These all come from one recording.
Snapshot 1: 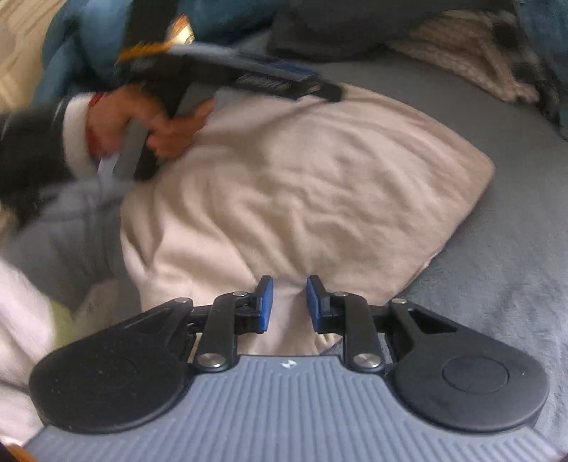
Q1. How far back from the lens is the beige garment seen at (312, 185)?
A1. 16.6 centimetres

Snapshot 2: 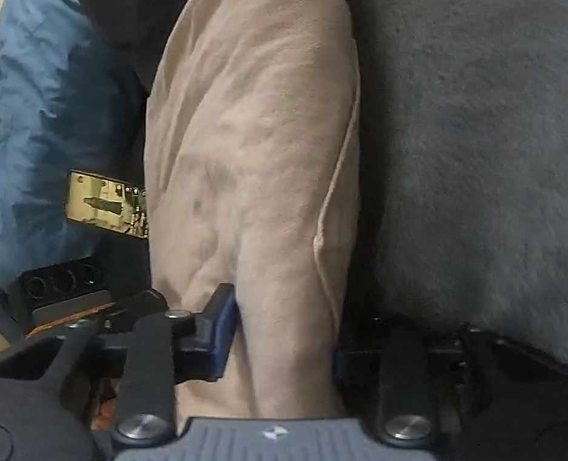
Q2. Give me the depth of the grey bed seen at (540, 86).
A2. 7.9 centimetres

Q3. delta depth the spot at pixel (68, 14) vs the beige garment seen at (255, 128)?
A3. 42.6 centimetres

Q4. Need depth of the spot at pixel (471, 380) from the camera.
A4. 7.3 centimetres

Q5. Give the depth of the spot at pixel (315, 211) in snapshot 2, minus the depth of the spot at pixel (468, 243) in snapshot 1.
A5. -5.5 centimetres

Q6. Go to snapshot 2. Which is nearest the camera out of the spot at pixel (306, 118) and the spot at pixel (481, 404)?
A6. the spot at pixel (481, 404)

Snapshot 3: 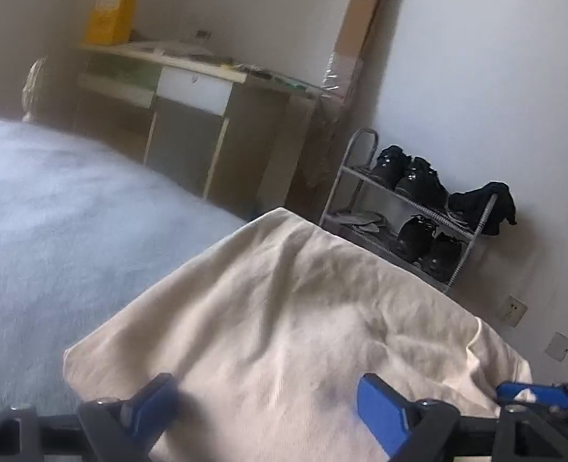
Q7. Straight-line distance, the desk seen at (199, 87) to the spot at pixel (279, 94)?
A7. 30.1 centimetres

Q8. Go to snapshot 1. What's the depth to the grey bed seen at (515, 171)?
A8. 17.2 centimetres

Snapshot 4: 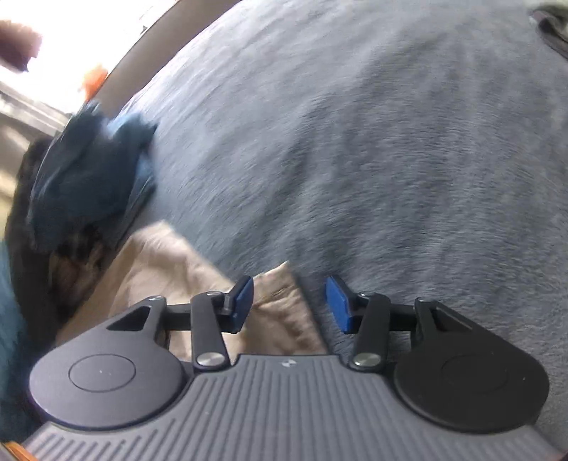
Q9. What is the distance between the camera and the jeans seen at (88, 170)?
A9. 31.4 centimetres

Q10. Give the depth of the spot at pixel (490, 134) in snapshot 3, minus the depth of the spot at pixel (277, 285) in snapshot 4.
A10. 99.5 centimetres

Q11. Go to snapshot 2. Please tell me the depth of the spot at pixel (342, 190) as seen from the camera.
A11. 10.4 centimetres

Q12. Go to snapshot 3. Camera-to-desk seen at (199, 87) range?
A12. 117.7 centimetres

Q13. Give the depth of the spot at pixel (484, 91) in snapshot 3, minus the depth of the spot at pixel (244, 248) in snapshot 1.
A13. 98.2 centimetres

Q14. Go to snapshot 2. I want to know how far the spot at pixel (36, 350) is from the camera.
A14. 7.6 centimetres

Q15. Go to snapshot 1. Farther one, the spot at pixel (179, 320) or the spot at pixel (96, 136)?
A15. the spot at pixel (96, 136)

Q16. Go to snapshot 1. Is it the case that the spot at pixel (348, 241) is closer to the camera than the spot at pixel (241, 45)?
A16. yes

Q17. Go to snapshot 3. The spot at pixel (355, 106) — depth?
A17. 138.7 centimetres

